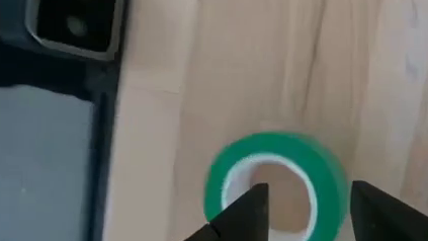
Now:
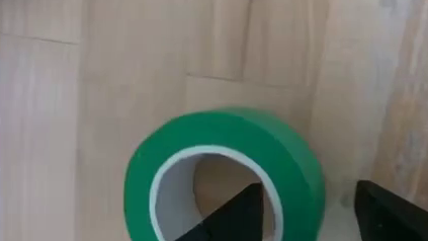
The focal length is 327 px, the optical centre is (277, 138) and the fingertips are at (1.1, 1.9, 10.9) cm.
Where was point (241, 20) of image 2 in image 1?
[304, 80]
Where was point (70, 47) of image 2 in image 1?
[174, 95]
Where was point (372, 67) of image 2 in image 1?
[401, 116]
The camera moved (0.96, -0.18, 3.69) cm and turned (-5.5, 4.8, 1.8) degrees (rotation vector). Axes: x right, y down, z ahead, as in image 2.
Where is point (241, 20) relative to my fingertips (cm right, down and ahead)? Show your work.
In image 1: (304, 80)
Lens distortion: small
Corrected for the turn = (304, 80) rotated by (5.5, -4.8, -1.8) degrees = (274, 47)
Parallax in x = 274 − 241 = 33 px
Pixels from centre = 274 − 277 = -3 px
Depth = (focal length × move right − pixels from centre × move ahead) / parallax = (327 × 0.96 − (-3) × 3.69) / 33 = (313.92 − (-11.07)) / 33 = 324.99 / 33 = 9.8 cm
Right of the camera = (x − centre x) × depth / focal length = (241 − 277) × 9.8 / 327 = -1.1 cm
Down from the camera = (y − centre y) × depth / focal length = (20 − 138) × 9.8 / 327 = -3.5 cm
From the fingertips = (right, down, depth) − fingertips = (-1.1, -3.5, 9.8) − (1.1, 1.9, 10.9) = (-2.2, -5.4, -1.1) cm
Between the fingers? no
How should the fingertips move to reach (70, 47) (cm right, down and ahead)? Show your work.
In image 1: (174, 95)
Lens distortion: small
Corrected for the turn = (174, 95) rotated by (5.5, -4.8, -1.8) degrees = (139, 65)
Parallax in x = 139 − 70 = 69 px
Pixels from centre = 139 − 277 = -138 px
Depth = (focal length × move right − pixels from centre × move ahead) / parallax = (327 × 0.96 − (-138) × 3.69) / 69 = (313.92 − (-509.22)) / 69 = 823.14 / 69 = 11.9 cm
Right of the camera = (x − centre x) × depth / focal length = (70 − 277) × 11.9 / 327 = -7.5 cm
Down from the camera = (y − centre y) × depth / focal length = (47 − 138) × 11.9 / 327 = -3.3 cm
From the fingertips = (right, down, depth) − fingertips = (-7.5, -3.3, 11.9) − (1.1, 1.9, 10.9) = (-8.6, -5.2, 1.0) cm
Between the fingers? no
